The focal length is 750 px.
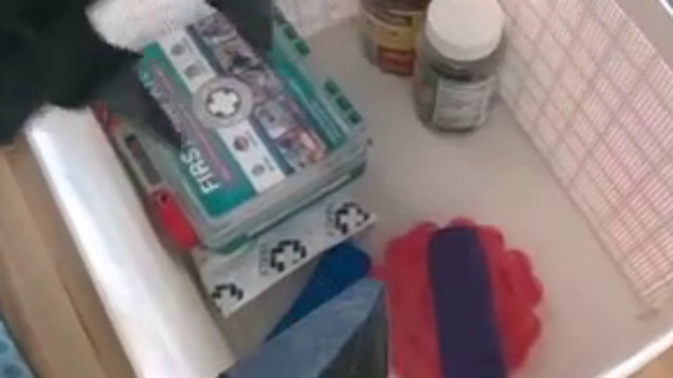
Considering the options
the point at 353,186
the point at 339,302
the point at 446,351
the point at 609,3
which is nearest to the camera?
the point at 339,302

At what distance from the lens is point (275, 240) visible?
50.9cm

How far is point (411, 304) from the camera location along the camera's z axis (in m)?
0.51

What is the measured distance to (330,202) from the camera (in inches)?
20.34

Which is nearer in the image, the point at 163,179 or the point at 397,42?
the point at 163,179

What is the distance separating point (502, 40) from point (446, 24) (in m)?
0.04

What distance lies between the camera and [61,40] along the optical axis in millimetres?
267

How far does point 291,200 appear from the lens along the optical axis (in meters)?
0.48

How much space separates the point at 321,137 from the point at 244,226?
0.07 metres

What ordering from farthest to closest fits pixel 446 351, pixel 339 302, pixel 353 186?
pixel 353 186 > pixel 446 351 > pixel 339 302

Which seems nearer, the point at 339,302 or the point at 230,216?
the point at 339,302

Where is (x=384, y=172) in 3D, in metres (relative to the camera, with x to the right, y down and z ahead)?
(0.037, -0.012, 0.571)

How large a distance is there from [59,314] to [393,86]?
0.28 meters

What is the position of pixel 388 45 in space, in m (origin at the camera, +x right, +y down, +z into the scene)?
(0.041, -0.109, 0.573)

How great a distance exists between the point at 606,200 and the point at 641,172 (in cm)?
4.9

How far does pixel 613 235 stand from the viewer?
0.52m

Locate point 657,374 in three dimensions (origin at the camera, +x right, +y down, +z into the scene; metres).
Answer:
(0.225, 0.132, 0.502)

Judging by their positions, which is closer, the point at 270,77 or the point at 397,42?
the point at 270,77

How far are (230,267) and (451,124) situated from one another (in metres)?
0.19

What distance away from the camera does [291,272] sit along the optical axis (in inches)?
19.86

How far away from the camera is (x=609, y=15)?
1.434 ft

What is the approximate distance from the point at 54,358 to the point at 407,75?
318 millimetres

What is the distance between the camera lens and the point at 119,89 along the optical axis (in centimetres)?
29.6
